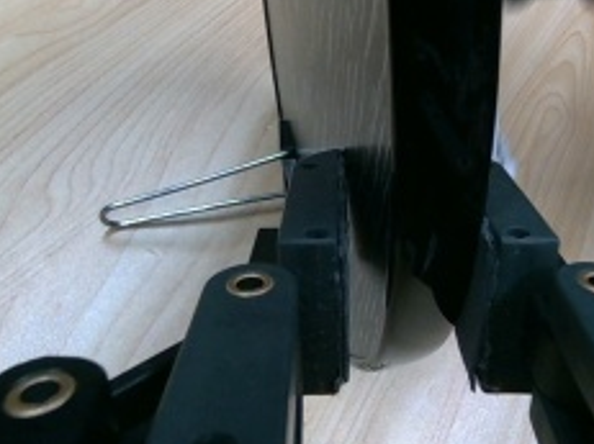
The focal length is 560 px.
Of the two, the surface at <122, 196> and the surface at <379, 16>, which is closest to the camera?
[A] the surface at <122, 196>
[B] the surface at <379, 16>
B

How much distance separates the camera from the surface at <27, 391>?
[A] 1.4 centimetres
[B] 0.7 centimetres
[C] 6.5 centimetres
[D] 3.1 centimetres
C

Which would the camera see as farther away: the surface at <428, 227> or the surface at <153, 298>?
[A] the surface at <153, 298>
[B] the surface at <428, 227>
A

